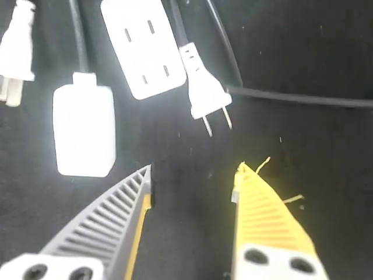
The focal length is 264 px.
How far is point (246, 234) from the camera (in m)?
0.086
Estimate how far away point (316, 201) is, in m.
0.185
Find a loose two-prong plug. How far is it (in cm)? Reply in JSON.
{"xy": [205, 96], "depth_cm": 14.6}
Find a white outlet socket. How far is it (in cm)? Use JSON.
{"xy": [143, 47], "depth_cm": 13.4}
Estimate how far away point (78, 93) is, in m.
0.137
